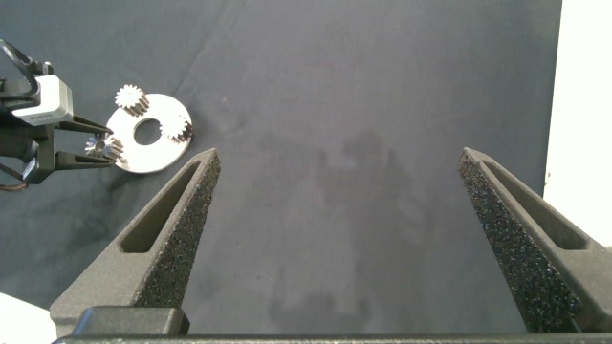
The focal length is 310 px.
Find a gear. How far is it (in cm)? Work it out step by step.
Pixel: (130, 99)
Opposite edges: (124, 109), (142, 91)
Apparent size = √((142 - 124)² + (109 - 91)²) = 25 px
Physical size ≈ 3.8 cm
Distance = focal length · physical size / apparent size = 310 · 3.8 / 25 = 47.1 cm
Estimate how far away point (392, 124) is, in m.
0.51
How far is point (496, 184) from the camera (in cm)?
9.9
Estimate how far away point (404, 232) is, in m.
0.45
